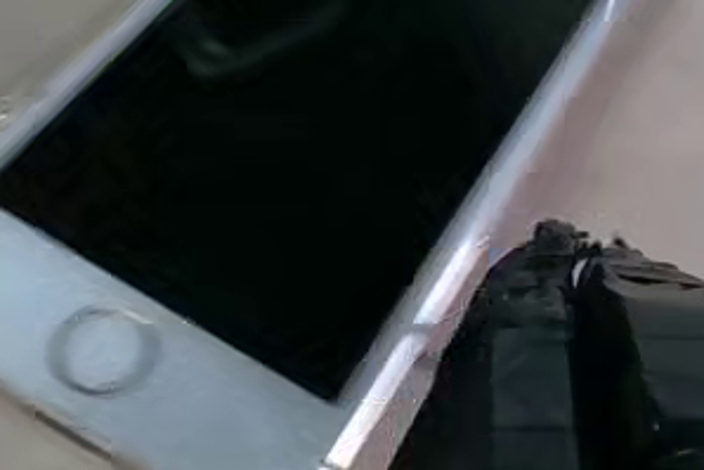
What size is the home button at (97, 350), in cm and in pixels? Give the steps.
Actual size ≈ 1.3 cm
Endpoints: (48, 350), (157, 350)
Apparent size = 157 − 48 = 109 px
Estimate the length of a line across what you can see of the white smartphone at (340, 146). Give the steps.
Actual size ≈ 6.0 cm
Endpoints: (134, 7), (484, 244)
Apparent size = √((484 − 134)² + (244 − 7)²) = 423 px
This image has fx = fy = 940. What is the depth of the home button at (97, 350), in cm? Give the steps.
Depth = focal length × actual size ÷ apparent size = 940 × 1.3 ÷ 109 = 11.2 cm
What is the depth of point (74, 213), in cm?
11.8
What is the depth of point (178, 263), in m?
0.117
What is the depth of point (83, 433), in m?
0.109
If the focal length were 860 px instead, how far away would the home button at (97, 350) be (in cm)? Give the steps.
Depth = focal length × actual size ÷ apparent size = 860 × 1.3 ÷ 109 = 10.3 cm
